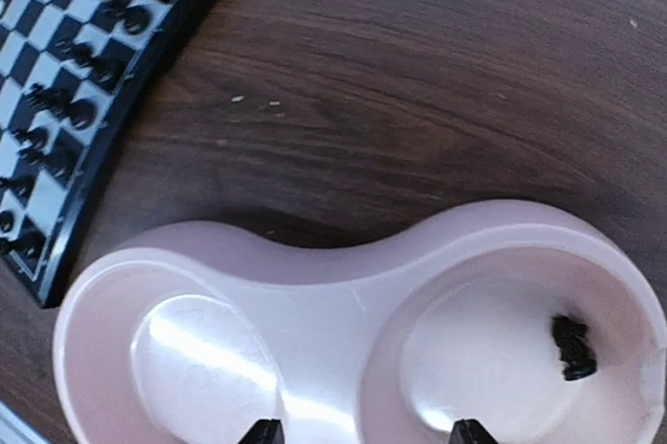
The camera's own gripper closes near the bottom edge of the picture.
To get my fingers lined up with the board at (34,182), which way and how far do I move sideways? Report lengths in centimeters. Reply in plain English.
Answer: Probably 21.1 centimetres left.
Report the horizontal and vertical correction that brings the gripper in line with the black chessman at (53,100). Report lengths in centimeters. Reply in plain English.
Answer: Go 18.7 centimetres left and 7.9 centimetres up.
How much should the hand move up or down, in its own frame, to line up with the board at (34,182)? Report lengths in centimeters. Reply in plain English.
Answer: It's 3.1 centimetres up in the gripper's frame.
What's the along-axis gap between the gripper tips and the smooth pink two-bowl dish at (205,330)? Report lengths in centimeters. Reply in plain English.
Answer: Approx. 9.1 centimetres.
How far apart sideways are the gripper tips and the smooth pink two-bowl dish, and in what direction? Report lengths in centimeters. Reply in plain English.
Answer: Maybe 8.0 centimetres left.
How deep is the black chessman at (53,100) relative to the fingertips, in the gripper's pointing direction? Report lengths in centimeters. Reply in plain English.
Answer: About 14.1 centimetres, forward only.
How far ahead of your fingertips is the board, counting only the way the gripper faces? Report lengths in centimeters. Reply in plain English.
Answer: About 13.3 centimetres along the axis.
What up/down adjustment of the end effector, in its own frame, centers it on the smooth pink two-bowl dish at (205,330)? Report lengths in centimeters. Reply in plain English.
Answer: It's 3.8 centimetres down in the gripper's frame.
